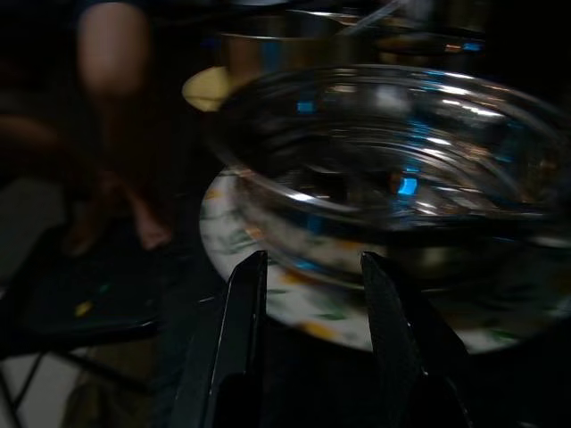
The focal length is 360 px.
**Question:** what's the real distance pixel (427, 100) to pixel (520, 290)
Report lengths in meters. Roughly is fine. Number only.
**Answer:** 0.12

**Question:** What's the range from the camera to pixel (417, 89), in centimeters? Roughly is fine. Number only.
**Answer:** 22

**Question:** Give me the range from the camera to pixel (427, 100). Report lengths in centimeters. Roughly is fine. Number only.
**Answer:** 22

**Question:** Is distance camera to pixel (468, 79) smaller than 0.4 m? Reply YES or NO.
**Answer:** YES

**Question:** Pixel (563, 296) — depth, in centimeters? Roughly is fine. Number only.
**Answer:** 14

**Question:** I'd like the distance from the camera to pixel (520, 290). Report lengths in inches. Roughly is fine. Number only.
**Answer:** 6

